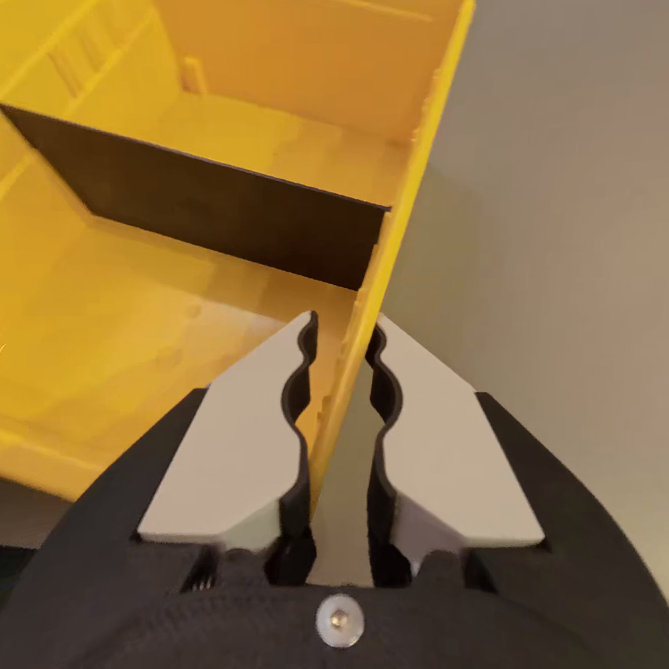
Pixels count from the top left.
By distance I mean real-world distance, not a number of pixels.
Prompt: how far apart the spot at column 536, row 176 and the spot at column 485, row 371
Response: 0.158 meters.

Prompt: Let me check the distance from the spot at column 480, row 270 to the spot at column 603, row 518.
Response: 0.205 meters.

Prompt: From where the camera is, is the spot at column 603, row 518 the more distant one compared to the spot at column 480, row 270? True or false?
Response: False.

